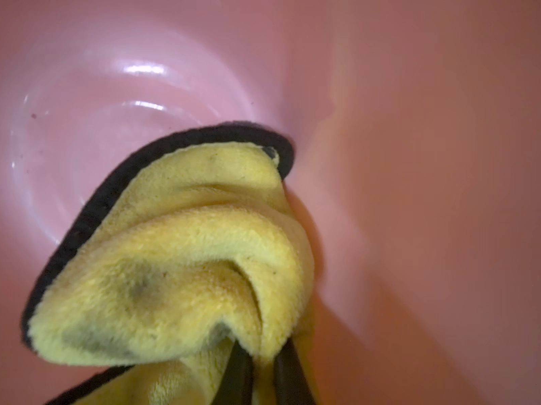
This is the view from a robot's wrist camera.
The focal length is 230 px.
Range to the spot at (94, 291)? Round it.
~8 cm.

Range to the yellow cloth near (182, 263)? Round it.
~8 cm.

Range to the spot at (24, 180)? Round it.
~10 cm.

